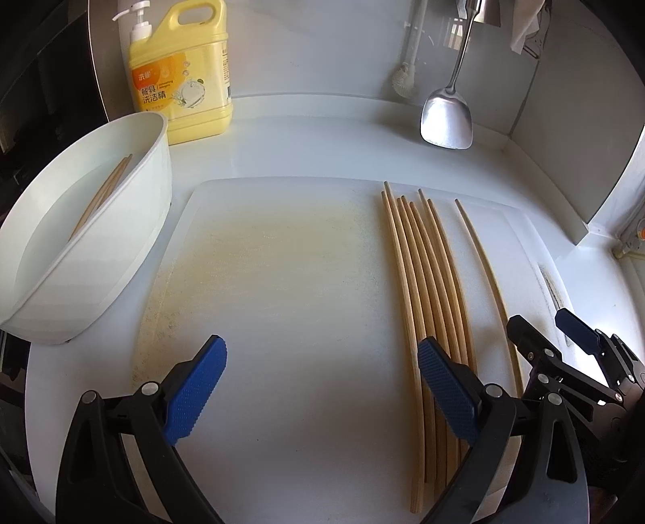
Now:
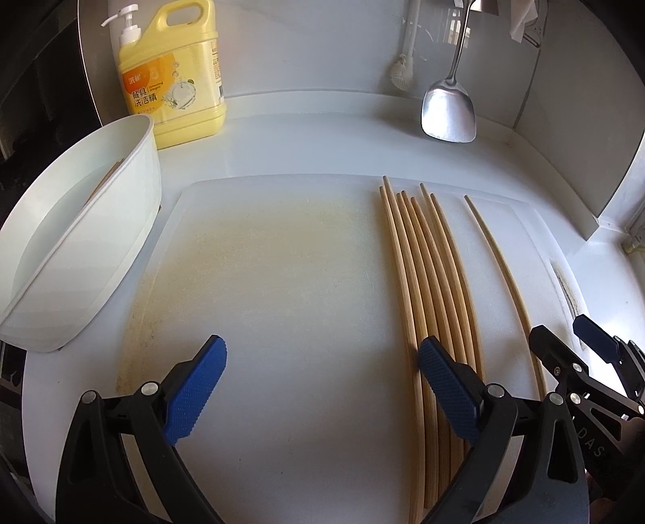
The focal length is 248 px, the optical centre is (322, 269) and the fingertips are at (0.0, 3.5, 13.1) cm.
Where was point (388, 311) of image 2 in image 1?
[389, 311]
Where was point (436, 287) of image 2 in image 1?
[433, 289]
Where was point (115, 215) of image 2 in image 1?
[132, 211]
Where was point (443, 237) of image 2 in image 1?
[439, 241]
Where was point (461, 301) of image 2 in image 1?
[455, 302]
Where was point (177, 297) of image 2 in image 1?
[194, 292]
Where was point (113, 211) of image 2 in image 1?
[131, 207]
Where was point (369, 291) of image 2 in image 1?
[372, 291]
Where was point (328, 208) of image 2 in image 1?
[334, 211]
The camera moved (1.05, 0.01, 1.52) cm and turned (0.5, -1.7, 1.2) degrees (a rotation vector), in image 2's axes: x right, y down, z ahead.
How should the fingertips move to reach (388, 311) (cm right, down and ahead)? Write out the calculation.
Match in image 1: (389, 311)
Lens distortion: small
With the camera's turn undone = (389, 311) rotated by (-0.5, 1.7, -1.2) degrees = (398, 312)
Parallax in x = 398 - 388 = 10 px
Pixels from centre = 398 - 322 = 76 px
Depth = (focal length · move right - pixels from centre · move ahead) / parallax = (248 · 1.05 - 76 · 1.52) / 10 = (260.4 - 115.52) / 10 = 144.88 / 10 = 14.5 cm
Right of the camera ≈ 4.0 cm
Down from the camera ≈ 2.6 cm
Offset = (right, down, depth) - fingertips = (4.0, 2.6, 14.5) - (0.0, 3.5, 13.1) = (4.0, -0.9, 1.4) cm
Is that point where the fingertips would close? maybe
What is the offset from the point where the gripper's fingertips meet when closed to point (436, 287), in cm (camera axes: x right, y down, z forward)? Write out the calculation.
Match in image 1: (433, 289)
Lens distortion: small
With the camera's turn undone = (433, 289) rotated by (-0.5, 1.7, -1.2) degrees = (442, 289)
Parallax in x = 442 - 436 = 6 px, too small to triangulate
Estimated depth ≈ 13.9 cm
Right of the camera ≈ 6.9 cm
Down from the camera ≈ 1.1 cm
Offset = (right, down, depth) - fingertips = (6.9, 1.1, 13.9) - (0.0, 3.5, 13.1) = (6.9, -2.4, 0.8) cm
Is that point where the fingertips would close? no
